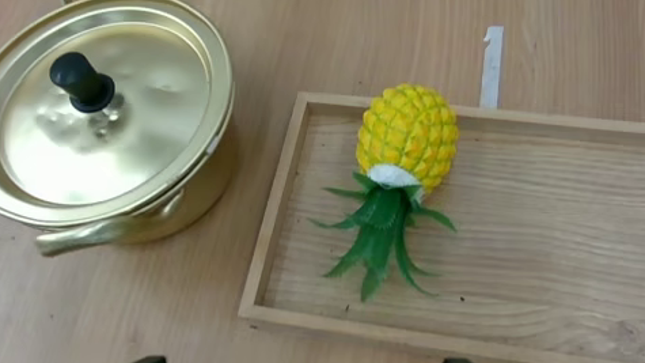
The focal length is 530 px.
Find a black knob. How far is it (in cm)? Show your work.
Position in the image: (88, 87)
Edges: (69, 96), (93, 68)
Apparent span = sqrt((93 - 69)^2 + (96 - 68)^2) = 37 px
Actual span: about 2.1 cm
Depth = focal length * actual span / apparent span = 530 * 2.1 / 37 = 30.1 cm
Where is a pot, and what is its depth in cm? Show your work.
Position in the image: (95, 132)
Edges: (34, 226), (192, 8)
Apparent span = sqrt((192 - 34)^2 + (226 - 8)^2) = 269 px
Actual span: about 16.5 cm
Depth = focal length * actual span / apparent span = 530 * 16.5 / 269 = 32.5 cm
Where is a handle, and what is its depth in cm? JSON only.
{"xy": [53, 244], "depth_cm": 26.2}
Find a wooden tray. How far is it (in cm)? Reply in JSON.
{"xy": [575, 268], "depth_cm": 31.2}
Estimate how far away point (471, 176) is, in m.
0.342
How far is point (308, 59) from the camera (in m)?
0.404
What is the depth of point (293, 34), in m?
0.415
